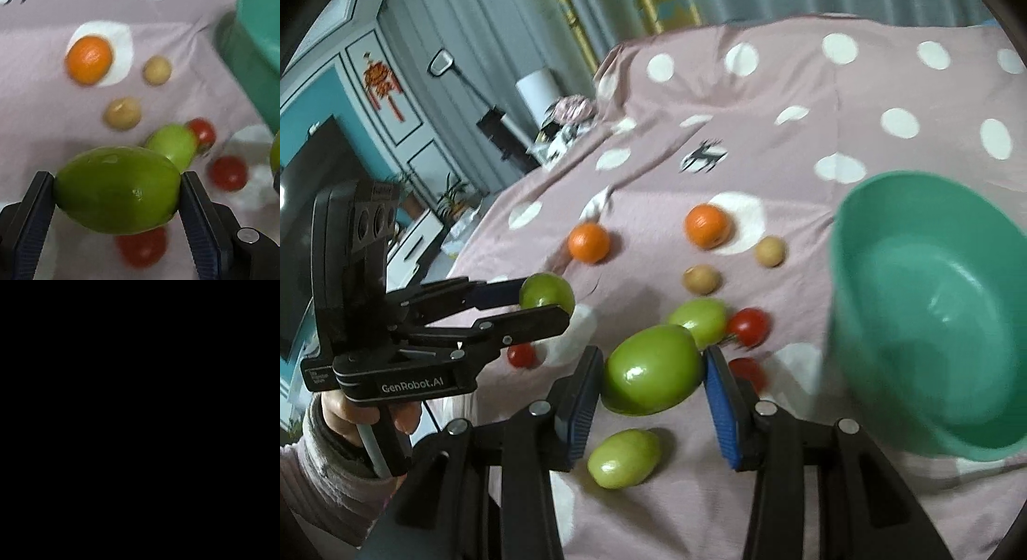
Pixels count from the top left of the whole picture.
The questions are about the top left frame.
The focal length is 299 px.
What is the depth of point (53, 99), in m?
0.251
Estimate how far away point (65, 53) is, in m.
0.271
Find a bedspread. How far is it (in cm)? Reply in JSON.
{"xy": [24, 2], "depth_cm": 32.7}
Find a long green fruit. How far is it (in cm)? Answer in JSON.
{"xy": [118, 190], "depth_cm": 10.0}
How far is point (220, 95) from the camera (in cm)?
26.0
